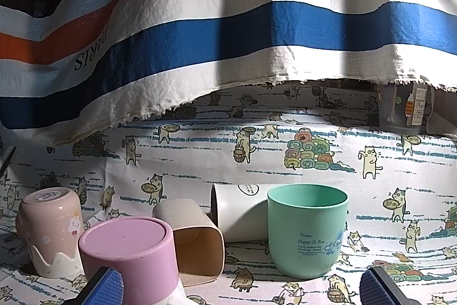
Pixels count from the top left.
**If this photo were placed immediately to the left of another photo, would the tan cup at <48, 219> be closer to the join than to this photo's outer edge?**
no

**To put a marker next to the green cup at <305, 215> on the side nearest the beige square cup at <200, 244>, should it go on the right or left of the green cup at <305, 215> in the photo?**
left

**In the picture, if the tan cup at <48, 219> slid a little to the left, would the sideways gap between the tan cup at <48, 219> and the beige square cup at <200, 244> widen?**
yes

